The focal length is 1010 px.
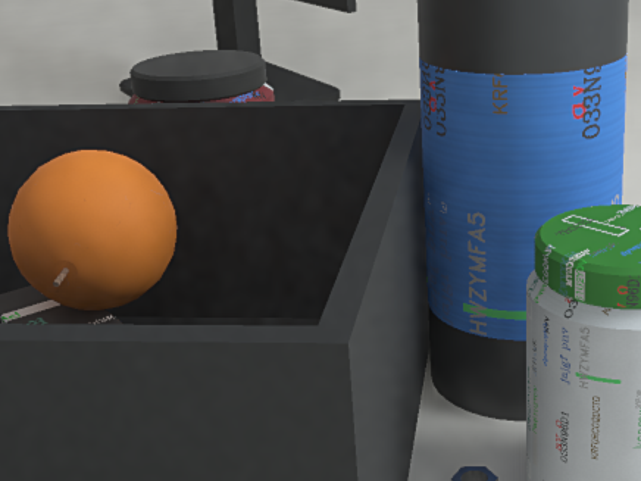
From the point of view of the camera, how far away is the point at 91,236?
426 millimetres

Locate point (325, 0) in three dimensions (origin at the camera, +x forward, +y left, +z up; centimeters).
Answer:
(81.2, -0.4, 19.2)

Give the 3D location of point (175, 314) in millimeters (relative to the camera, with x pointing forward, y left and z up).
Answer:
(562, 78, -40)

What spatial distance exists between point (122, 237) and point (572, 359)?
0.639 feet

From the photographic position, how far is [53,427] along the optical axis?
291 mm

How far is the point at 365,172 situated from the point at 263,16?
1056 millimetres

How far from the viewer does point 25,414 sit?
0.29 m

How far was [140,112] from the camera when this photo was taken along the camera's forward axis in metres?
0.52

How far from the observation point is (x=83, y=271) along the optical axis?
431 mm

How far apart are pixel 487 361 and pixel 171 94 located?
0.792ft

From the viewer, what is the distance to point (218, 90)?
567mm

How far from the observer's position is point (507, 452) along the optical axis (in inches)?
16.60

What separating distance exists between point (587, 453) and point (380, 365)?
0.08m

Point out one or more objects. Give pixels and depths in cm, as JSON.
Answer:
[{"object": "jar", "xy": [622, 369], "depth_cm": 33.0}]

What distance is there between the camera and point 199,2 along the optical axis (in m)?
1.70
